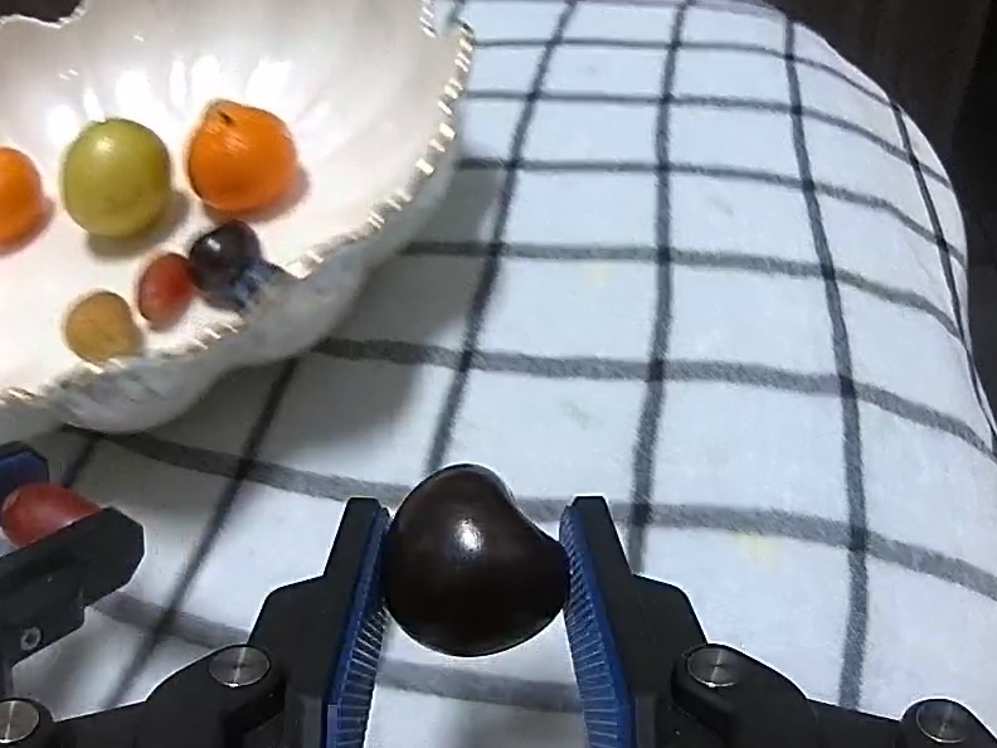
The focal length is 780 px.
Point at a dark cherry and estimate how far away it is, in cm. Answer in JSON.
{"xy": [466, 572], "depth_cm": 10.2}
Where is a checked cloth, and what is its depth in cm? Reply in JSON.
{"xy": [684, 281], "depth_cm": 26.2}
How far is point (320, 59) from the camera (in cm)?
34.6
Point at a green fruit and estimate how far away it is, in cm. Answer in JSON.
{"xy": [110, 185], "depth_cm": 26.9}
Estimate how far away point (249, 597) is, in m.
0.20
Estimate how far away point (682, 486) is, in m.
0.21
